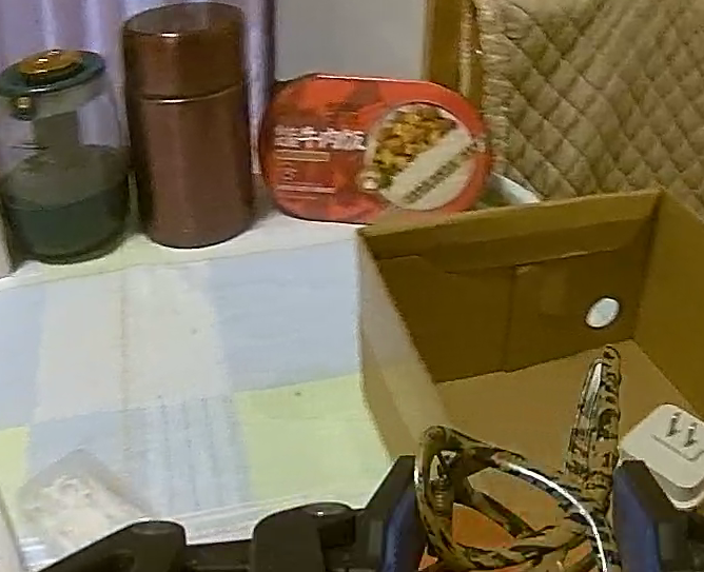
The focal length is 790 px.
Question: How far is the white plug adapter at [678, 454] located from the red food tub at [377, 149] (metres)?
Answer: 0.378

Question: Tell me the distance between the camera and the red food tub at [377, 149]. In metres, please.
Answer: 0.683

Question: Can you see whether the brown canister at [193, 122] or the white plug adapter at [678, 454] is farther from the camera?
Answer: brown canister

Question: Tell me how far it is between the spot at pixel [475, 191] and the brown canister at [193, 122]. In metres, please.
Answer: 0.250

Question: Depth reading at the spot at pixel [475, 191] (metres)?
Answer: 0.680

Question: What's the distance between the spot at pixel [449, 566] and the spot at pixel [525, 46] (metres)?
Answer: 0.677

Question: quick q: the spot at pixel [429, 176] farther from cam than the spot at pixel [644, 365]? Yes or no?
Answer: yes

Question: Could you check if the spot at pixel [449, 566] is closer to the camera than 0.2 m? Yes or no?
Answer: yes

